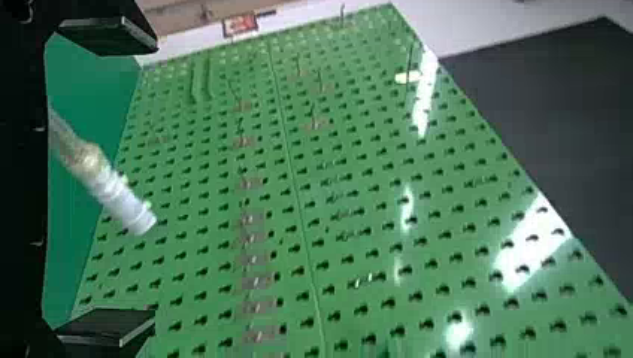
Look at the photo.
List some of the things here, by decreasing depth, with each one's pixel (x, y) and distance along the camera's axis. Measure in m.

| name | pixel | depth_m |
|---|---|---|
| green pegboard | [324, 188] | 0.748 |
| white plastic nozzle | [85, 160] | 0.369 |

